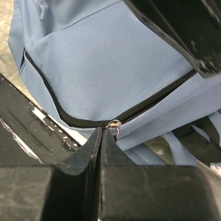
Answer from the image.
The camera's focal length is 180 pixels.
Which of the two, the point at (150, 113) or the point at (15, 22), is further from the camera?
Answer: point at (15, 22)
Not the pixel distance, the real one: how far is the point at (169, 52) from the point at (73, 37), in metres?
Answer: 0.116
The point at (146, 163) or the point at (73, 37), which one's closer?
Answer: point at (73, 37)
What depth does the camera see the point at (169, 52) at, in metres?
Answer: 0.190
